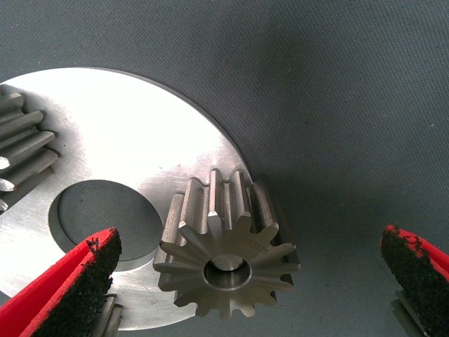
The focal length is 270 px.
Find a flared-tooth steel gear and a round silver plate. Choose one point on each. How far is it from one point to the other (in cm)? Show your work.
Flared-tooth steel gear: at (217, 256), depth ≈ 8.8 cm
Round silver plate: at (128, 131), depth ≈ 10.2 cm
Gap across the image ≈ 5.5 cm
Depth gap = 10.2 - 8.8 = 1.4 cm
Distance = sqrt(gap across the image^2 + depth gap^2) = sqrt(5.5^2 + 1.4^2) = 5.7 cm
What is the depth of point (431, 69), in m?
0.106
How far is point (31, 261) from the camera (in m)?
0.126
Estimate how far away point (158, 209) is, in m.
0.117
